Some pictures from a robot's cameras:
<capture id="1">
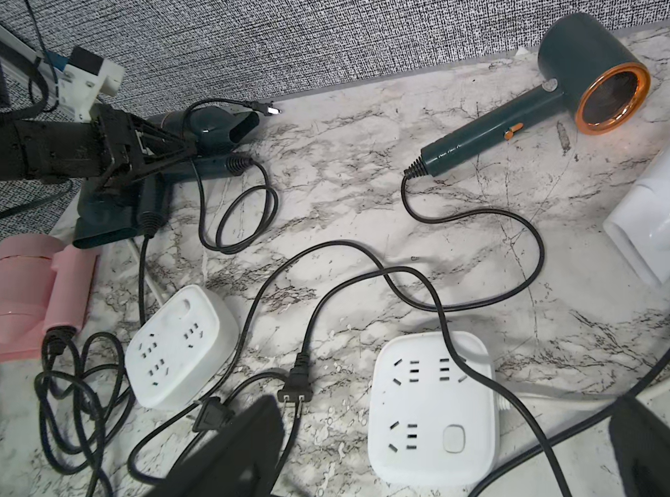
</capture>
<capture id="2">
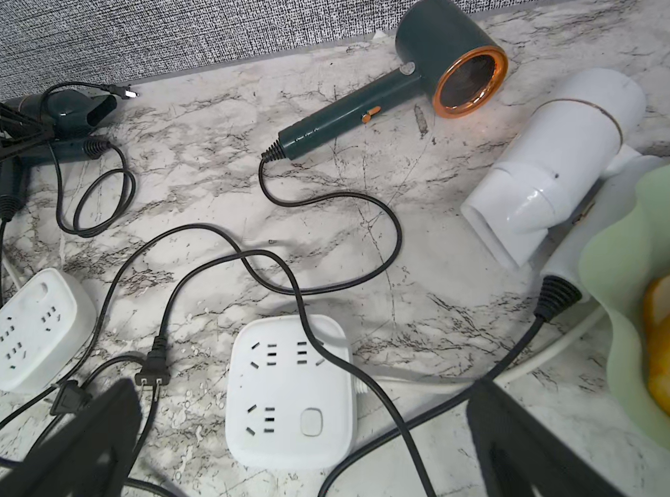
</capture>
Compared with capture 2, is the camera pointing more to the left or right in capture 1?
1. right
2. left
2
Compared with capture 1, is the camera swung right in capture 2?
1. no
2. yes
2
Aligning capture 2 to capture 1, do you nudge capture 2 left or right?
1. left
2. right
2
